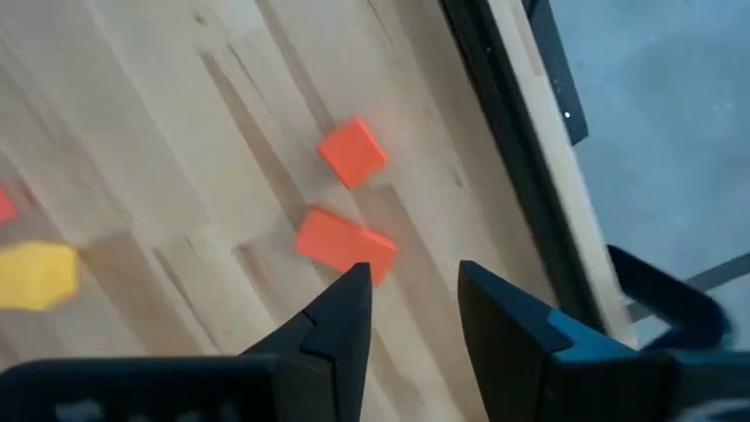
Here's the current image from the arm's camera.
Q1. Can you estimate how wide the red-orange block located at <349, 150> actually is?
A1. Looks like 2.9 cm.

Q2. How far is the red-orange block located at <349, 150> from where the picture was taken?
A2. Its depth is about 21.0 cm.

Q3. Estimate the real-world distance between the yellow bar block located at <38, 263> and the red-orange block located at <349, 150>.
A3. It comes to 19.4 cm.

